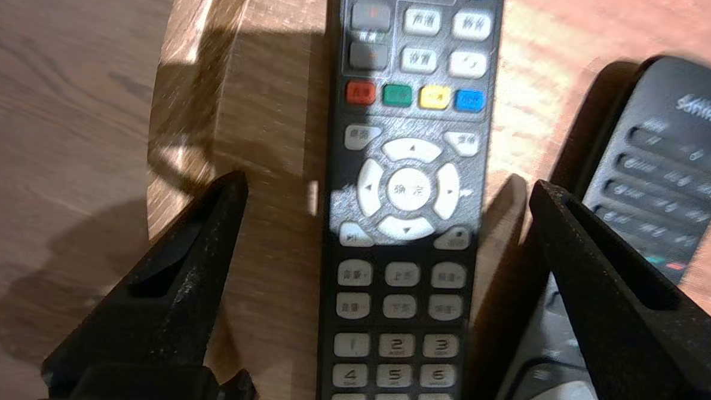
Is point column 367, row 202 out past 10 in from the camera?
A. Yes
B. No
B
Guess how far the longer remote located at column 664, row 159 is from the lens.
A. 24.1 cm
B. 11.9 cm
B
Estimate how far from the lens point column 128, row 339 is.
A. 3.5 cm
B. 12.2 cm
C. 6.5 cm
C
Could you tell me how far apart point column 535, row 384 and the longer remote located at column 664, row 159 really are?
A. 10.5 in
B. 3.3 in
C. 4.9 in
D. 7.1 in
B
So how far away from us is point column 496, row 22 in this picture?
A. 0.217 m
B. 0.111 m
B
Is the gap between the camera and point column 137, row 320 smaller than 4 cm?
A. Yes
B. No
B
